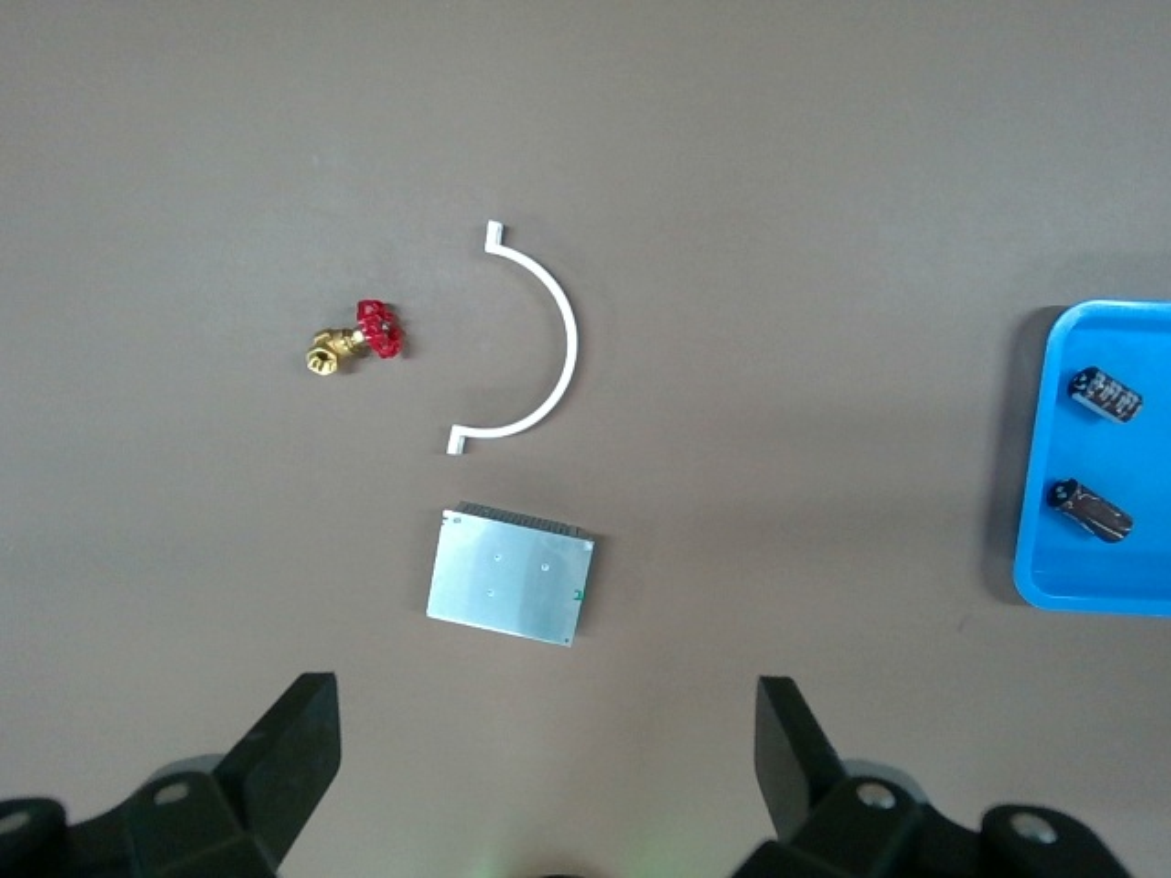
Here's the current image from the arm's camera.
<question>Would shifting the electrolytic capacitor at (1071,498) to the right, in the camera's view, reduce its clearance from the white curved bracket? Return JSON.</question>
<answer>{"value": "no"}</answer>
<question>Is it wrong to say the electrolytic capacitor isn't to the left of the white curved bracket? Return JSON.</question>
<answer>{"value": "no"}</answer>
